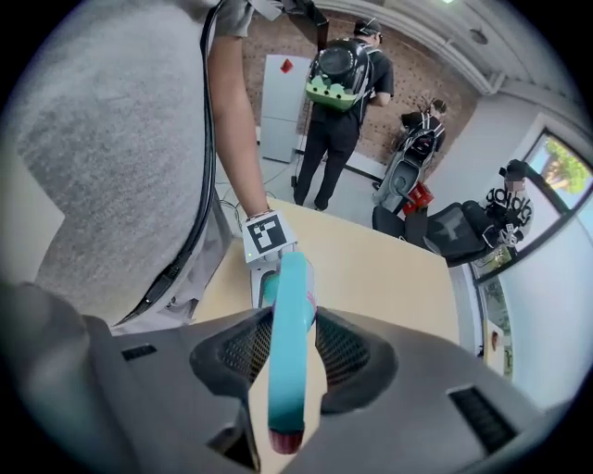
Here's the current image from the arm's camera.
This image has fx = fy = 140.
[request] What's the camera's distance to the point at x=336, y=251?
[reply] about 46.0 centimeters
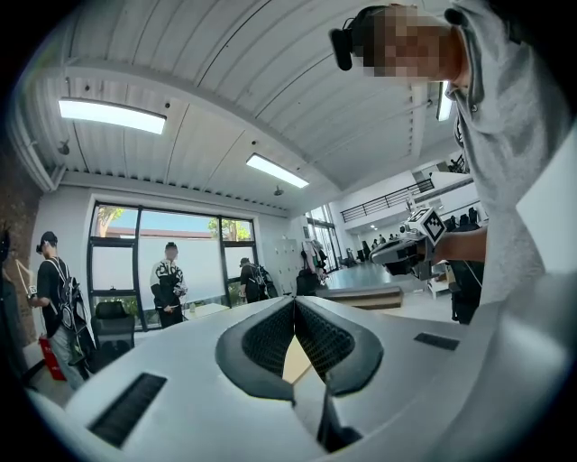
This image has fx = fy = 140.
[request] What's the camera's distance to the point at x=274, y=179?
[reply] about 267.6 centimeters
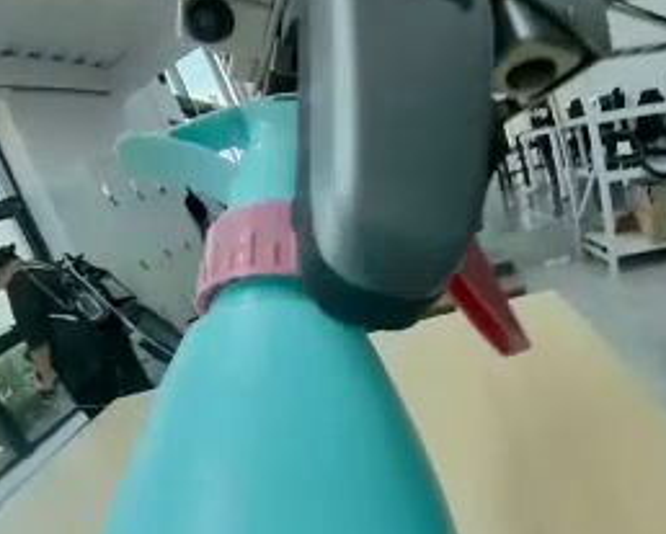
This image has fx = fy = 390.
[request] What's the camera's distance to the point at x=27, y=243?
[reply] about 236.6 centimeters
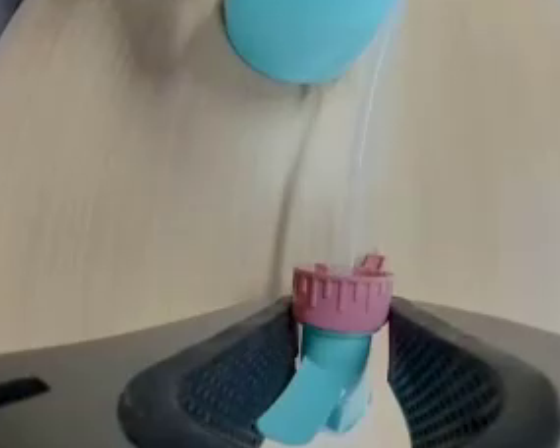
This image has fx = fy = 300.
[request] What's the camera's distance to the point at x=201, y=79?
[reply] about 16.8 centimeters
